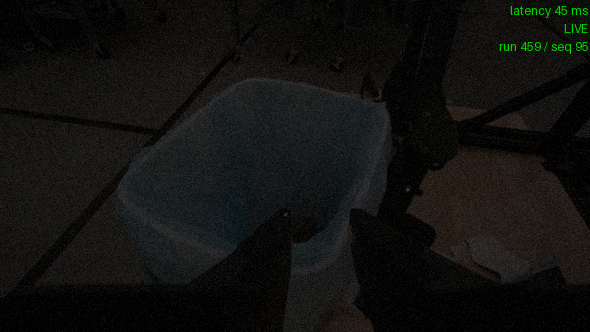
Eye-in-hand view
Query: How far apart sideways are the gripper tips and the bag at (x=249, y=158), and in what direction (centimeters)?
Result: 6.9 centimeters to the left
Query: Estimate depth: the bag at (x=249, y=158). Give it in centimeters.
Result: About 36.5 centimeters
